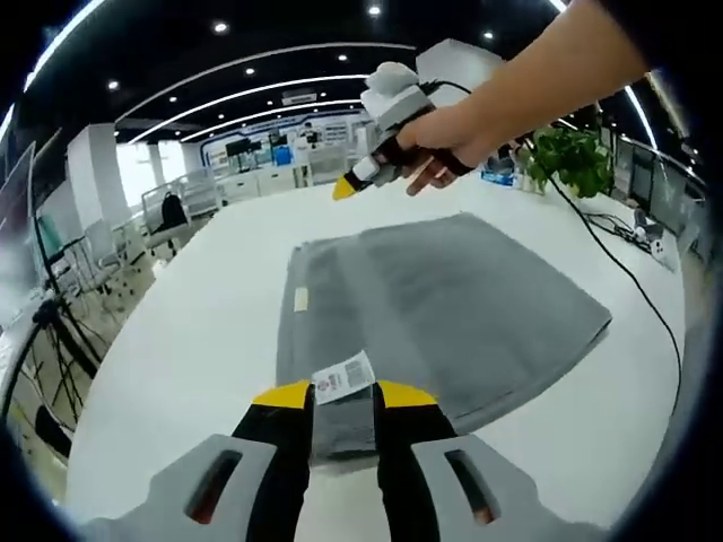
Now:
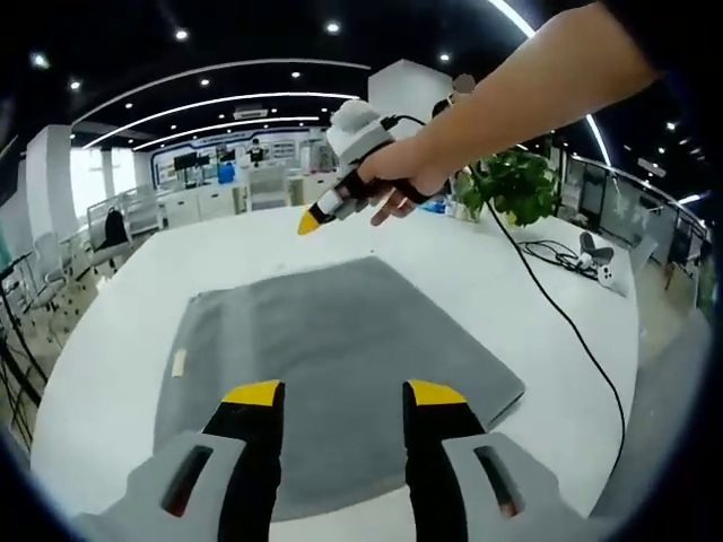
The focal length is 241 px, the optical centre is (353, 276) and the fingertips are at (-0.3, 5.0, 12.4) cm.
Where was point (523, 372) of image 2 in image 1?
[608, 306]
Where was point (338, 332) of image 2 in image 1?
[452, 270]
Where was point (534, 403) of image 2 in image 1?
[616, 336]
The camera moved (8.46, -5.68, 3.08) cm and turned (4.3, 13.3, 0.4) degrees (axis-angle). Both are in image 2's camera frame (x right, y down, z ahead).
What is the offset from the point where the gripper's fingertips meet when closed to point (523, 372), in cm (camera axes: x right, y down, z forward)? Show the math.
Match in image 1: (608, 306)
Lens distortion: too large to triangulate
Depth by eye: about 21.5 cm
Right of the camera: about 20.1 cm
Down from the camera: about 11.5 cm
Offset = (right, down, depth) - fingertips = (20.1, 11.5, 21.5) - (-0.3, 5.0, 12.4) = (20.4, 6.5, 9.1) cm
Would closing now pinch that exact spot? no
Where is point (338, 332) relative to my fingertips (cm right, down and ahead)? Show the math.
Match in image 1: (452, 270)
Lens distortion: too large to triangulate
Depth by eye: about 29.0 cm
Right of the camera: about -1.9 cm
Down from the camera: about 6.9 cm
Offset = (right, down, depth) - fingertips = (-1.9, 6.9, 29.0) - (-0.3, 5.0, 12.4) = (-1.6, 1.9, 16.6) cm
Would closing now pinch that exact spot? no
